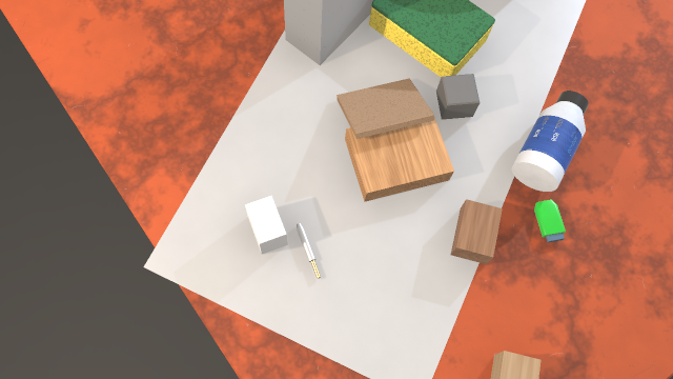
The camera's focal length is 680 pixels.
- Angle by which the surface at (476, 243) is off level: 0°
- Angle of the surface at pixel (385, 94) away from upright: 61°
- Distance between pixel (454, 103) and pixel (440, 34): 7.8 cm
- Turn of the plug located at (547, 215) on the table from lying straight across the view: 79°
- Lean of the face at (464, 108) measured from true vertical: 1°
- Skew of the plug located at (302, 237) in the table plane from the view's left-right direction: 69°
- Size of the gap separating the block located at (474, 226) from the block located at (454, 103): 9.8 cm
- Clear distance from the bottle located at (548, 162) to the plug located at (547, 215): 0.8 cm
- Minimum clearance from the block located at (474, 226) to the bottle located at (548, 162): 4.7 cm
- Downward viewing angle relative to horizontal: 69°
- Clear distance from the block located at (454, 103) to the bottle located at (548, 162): 5.8 cm
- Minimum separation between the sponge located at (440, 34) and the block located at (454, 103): 0.9 cm
